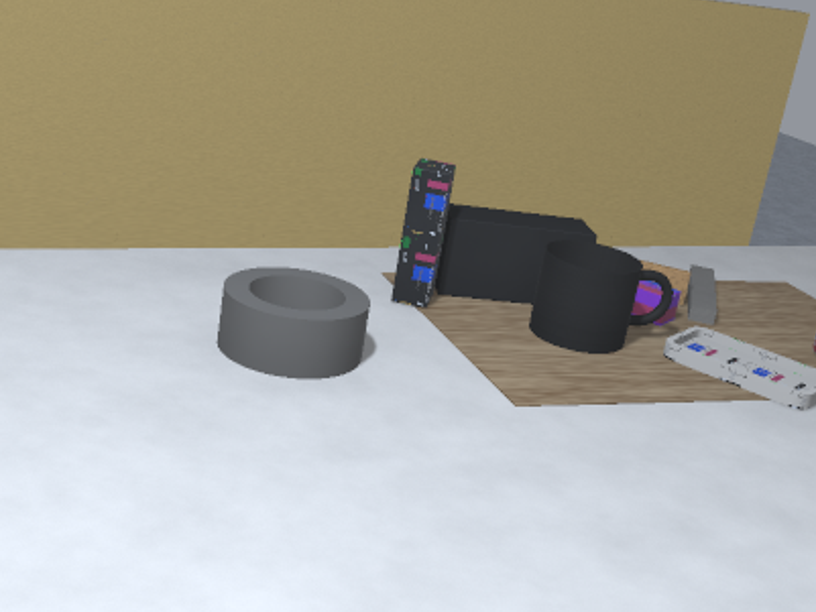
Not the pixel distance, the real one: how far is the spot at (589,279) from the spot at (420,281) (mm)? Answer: 154
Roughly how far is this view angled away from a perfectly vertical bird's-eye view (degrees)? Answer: 70
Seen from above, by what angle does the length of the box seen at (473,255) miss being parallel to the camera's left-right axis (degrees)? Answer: 8
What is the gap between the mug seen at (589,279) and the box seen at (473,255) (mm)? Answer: 24
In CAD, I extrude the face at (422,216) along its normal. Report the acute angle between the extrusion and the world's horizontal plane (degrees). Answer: 0
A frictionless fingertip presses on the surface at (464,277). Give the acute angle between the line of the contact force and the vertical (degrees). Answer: 90
